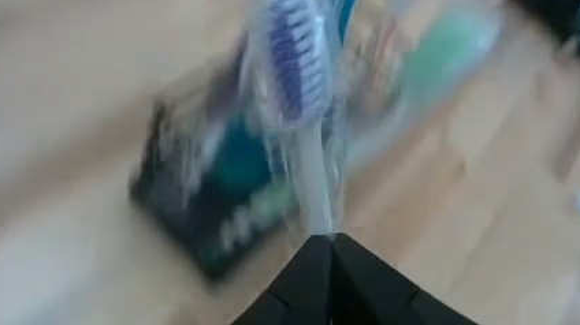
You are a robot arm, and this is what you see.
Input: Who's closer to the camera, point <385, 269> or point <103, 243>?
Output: point <385, 269>
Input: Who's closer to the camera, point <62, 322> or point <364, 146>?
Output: point <62, 322>
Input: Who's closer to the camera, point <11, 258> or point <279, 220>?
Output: point <11, 258>
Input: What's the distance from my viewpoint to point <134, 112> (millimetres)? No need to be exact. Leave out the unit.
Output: 289
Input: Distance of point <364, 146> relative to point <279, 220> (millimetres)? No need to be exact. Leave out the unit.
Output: 108
